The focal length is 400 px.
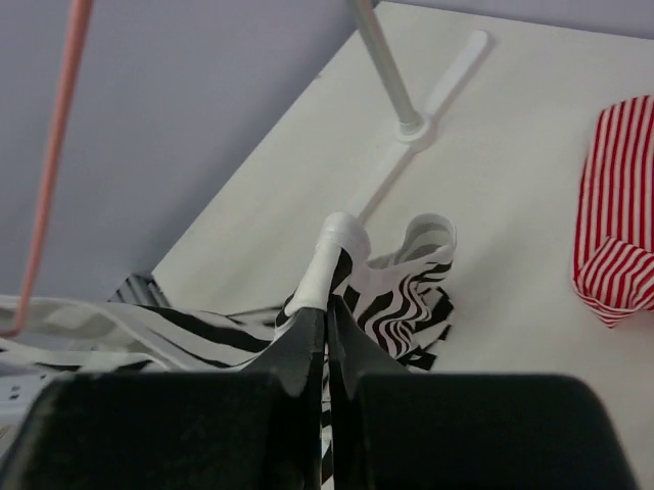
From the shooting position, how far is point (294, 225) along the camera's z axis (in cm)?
64.5

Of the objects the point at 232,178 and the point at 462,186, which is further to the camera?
the point at 232,178

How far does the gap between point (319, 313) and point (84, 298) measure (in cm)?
80.8

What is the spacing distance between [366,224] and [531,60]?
32.8cm

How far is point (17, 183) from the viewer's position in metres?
0.60

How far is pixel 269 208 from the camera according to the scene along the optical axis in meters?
0.69

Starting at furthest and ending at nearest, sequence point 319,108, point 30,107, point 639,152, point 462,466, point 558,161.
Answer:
point 319,108 → point 30,107 → point 558,161 → point 639,152 → point 462,466

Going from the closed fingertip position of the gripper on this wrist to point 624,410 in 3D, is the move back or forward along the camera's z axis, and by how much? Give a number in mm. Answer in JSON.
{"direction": "forward", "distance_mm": 205}

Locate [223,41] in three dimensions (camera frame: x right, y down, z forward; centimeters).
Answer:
(-18.7, -36.0, 68.7)

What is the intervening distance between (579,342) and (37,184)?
2.522 ft

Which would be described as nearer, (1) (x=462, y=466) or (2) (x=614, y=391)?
(1) (x=462, y=466)

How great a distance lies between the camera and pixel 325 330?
108mm

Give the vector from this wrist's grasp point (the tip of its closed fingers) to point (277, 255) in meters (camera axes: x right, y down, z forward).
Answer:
(-0.083, -0.009, 0.484)

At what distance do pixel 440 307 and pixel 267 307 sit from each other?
0.849 ft

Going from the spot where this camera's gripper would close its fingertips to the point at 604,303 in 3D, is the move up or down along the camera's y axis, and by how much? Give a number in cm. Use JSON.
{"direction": "down", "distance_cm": 3.1}

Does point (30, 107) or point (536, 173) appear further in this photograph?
point (30, 107)

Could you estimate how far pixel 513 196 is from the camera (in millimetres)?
489

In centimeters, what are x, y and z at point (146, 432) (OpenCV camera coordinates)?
(-1.5, 1.4, 3.1)

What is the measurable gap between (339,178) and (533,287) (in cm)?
33.1

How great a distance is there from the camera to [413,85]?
65.0 cm

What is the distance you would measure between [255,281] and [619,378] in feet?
1.56

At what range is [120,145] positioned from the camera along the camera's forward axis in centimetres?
66.9

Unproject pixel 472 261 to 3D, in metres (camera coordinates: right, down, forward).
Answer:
(0.170, 0.015, 0.479)

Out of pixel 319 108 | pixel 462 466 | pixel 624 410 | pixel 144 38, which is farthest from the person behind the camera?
pixel 319 108

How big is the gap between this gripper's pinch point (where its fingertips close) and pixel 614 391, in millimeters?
356

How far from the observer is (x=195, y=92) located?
27.60 inches

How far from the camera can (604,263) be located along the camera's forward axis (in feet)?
1.25
